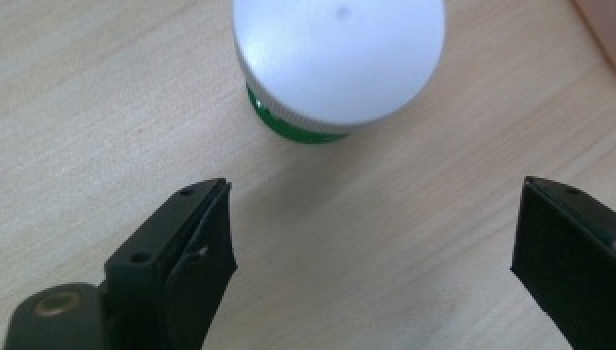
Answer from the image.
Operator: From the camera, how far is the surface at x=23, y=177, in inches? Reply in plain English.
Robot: From where the picture was taken, the surface at x=23, y=177 is about 4.9in away.
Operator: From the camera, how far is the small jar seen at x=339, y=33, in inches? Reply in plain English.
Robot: From where the picture was taken, the small jar seen at x=339, y=33 is about 3.1in away.
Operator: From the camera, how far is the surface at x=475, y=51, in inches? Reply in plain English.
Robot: From where the picture was taken, the surface at x=475, y=51 is about 5.5in away.
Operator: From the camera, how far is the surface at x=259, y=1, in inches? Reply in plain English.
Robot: From where the picture was taken, the surface at x=259, y=1 is about 3.1in away.
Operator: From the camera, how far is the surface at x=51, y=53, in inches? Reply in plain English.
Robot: From where the picture was taken, the surface at x=51, y=53 is about 4.9in away.
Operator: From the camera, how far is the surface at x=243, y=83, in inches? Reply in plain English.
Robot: From where the picture was taken, the surface at x=243, y=83 is about 5.2in away.
